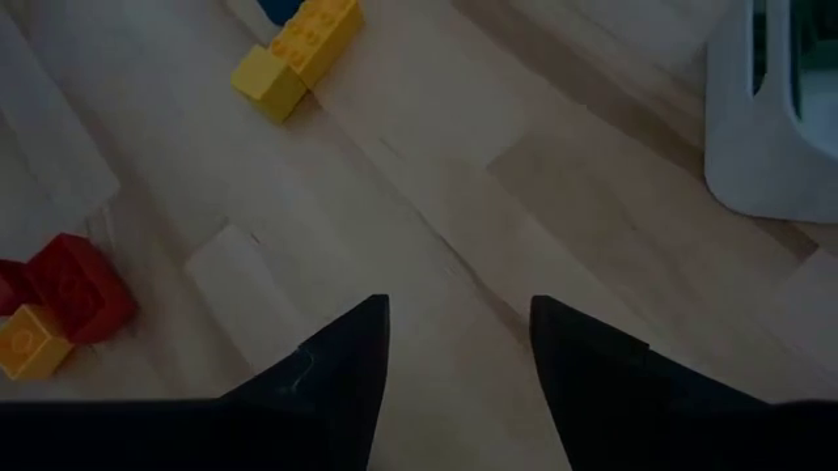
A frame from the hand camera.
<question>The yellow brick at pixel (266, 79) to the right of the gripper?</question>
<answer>no</answer>
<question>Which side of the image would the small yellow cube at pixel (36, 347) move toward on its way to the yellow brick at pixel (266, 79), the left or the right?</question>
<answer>right</answer>
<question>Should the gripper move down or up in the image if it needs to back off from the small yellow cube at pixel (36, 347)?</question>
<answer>up</answer>
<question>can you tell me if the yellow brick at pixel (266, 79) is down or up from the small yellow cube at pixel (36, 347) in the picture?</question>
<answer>up</answer>
